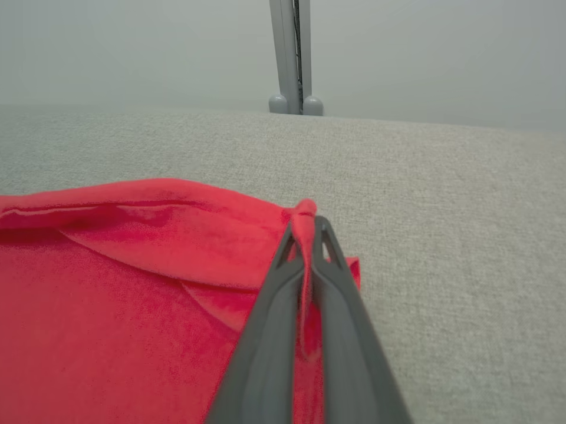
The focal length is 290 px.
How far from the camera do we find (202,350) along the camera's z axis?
13.1 centimetres

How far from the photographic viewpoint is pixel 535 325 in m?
0.126

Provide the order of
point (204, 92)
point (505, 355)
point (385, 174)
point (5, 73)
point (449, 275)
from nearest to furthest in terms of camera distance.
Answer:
1. point (505, 355)
2. point (449, 275)
3. point (385, 174)
4. point (204, 92)
5. point (5, 73)

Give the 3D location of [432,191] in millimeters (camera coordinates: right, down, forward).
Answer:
(105, -15, 193)

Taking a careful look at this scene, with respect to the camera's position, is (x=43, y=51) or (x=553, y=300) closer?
(x=553, y=300)

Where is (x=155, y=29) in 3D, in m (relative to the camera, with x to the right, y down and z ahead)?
(-0.232, -0.333, 0.537)

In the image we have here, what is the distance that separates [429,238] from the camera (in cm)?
16.5

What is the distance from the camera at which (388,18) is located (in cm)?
42.2

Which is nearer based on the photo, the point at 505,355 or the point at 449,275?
the point at 505,355

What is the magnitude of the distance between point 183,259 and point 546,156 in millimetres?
289

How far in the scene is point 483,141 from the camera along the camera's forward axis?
0.792 ft

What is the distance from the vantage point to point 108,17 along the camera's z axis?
1.776 feet

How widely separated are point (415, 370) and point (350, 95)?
50.9 cm

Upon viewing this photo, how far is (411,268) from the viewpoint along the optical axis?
0.500 feet

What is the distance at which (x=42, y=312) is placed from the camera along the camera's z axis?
0.152 metres

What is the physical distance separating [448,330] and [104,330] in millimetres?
163

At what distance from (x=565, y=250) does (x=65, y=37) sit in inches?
33.01

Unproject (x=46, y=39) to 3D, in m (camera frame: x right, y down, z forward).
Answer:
(-0.487, -0.356, 0.611)

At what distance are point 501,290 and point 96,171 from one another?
287 millimetres

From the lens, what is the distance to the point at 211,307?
141 millimetres

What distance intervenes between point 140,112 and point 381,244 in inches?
11.74

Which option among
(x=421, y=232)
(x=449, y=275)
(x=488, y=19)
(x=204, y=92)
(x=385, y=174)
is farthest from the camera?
(x=204, y=92)

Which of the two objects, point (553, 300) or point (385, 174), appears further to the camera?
point (385, 174)
